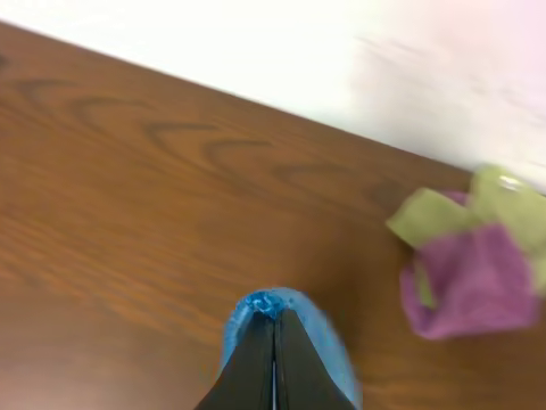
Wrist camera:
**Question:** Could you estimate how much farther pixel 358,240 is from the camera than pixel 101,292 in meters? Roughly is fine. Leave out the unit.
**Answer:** 0.07

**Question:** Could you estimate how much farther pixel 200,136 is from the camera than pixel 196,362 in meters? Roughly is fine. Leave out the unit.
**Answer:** 0.12

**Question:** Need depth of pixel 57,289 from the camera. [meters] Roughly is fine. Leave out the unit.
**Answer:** 0.42

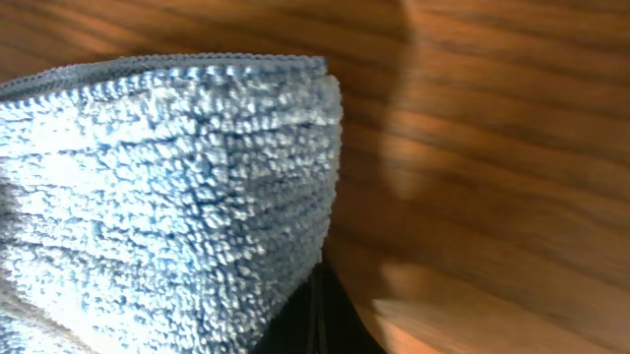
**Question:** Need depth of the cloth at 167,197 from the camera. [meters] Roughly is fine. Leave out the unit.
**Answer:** 0.08

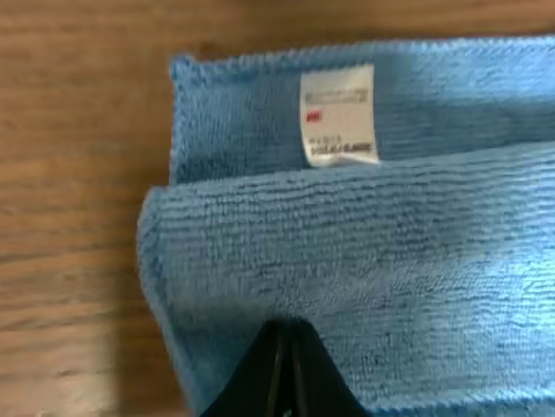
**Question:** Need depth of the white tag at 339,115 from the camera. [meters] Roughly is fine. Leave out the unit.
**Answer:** 0.09

